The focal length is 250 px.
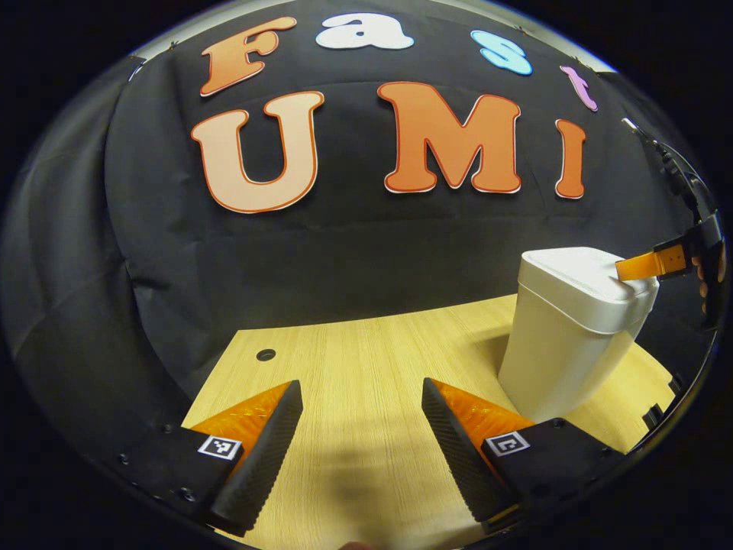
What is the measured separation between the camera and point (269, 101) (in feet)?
1.287

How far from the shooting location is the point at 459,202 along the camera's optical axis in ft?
1.878

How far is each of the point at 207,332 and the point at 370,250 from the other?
0.561 m

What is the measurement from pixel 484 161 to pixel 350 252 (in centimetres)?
44.8

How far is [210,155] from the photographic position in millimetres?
436

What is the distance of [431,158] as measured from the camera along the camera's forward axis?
1.665ft

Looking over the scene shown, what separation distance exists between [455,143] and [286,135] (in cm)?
39.5

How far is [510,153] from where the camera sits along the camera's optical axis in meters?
0.498

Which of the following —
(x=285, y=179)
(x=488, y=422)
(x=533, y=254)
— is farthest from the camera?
(x=285, y=179)

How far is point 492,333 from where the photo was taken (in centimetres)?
61.5

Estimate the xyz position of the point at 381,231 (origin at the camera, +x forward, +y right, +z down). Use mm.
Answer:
(593, 37, -121)

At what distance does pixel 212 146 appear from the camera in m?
0.425

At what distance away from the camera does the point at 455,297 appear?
28.04 inches

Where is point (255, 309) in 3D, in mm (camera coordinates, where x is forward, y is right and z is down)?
(651, -322, 114)

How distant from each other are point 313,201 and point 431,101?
0.404 metres

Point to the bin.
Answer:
(568, 344)

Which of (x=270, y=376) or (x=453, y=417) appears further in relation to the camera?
(x=270, y=376)

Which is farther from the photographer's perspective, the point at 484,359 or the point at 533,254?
the point at 484,359
